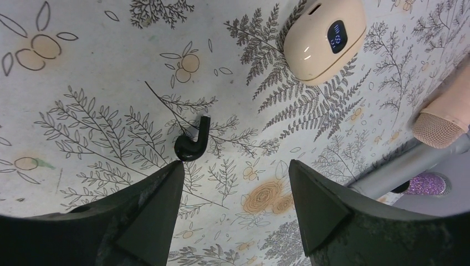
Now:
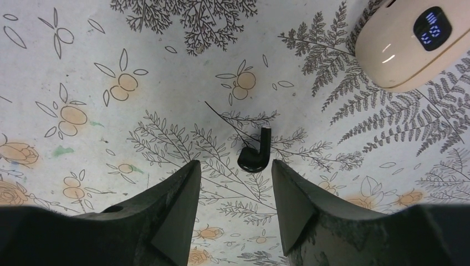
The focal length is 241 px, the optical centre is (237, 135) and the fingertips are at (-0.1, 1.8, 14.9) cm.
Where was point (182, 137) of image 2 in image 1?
[113, 121]
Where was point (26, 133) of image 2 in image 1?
out of view
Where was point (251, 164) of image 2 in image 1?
[187, 153]
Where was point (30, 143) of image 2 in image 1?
out of view
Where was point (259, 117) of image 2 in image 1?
[198, 103]
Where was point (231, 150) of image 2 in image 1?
[167, 138]
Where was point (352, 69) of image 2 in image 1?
[278, 64]
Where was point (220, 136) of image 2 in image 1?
[157, 121]
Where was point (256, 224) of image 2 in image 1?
[185, 217]
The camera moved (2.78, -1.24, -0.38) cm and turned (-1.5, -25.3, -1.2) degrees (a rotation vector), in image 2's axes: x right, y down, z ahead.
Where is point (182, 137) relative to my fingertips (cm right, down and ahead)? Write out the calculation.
Match in image 1: (113, 121)
Lens distortion: small
With the camera's turn undone = (113, 121) rotated by (1.5, 25.3, 1.2) degrees = (229, 115)
Shift in x = 229 - 182 = 47 px
Pixels from centre = 229 - 237 = -8 px
Depth = (focal length * move right - pixels from centre * move ahead) / shift = (241 * 2.78 - (-8) * (-0.38)) / 47 = (669.98 - 3.04) / 47 = 666.94 / 47 = 14.2 cm
Right of the camera = (x - centre x) * depth / focal length = (182 - 237) * 14.2 / 241 = -3.2 cm
Down from the camera = (y - centre y) * depth / focal length = (137 - 135) * 14.2 / 241 = 0.1 cm
Offset = (right, down, depth) - fingertips = (-3.2, 0.1, 14.2) - (-0.1, 1.8, 14.9) = (-3.1, -1.7, -0.7) cm
Between the fingers? maybe
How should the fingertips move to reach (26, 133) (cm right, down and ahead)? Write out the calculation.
Match in image 1: out of view, so can't triangulate
Depth ~ 13.1 cm
Right of the camera ~ -11.7 cm
Down from the camera ~ -0.1 cm
Offset = (right, down, depth) - fingertips = (-11.7, -0.1, 13.1) - (-0.1, 1.8, 14.9) = (-11.6, -1.9, -1.8) cm
Between the fingers? no
